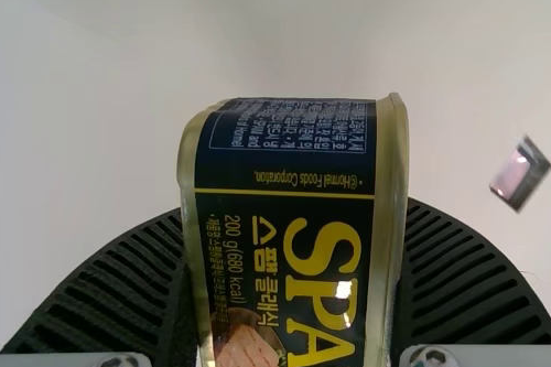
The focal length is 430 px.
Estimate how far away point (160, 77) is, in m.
0.19
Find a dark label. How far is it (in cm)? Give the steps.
Pixel: (300, 140)
Opposite edges: (205, 259), (368, 266)
Apparent size = sqrt((368 - 205)^2 + (266 - 259)^2) = 163 px
Real size: about 3.6 cm
Depth = focal length * real size / apparent size = 430 * 3.6 / 163 = 9.5 cm
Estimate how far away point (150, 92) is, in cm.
18.8
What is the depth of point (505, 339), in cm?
8.0
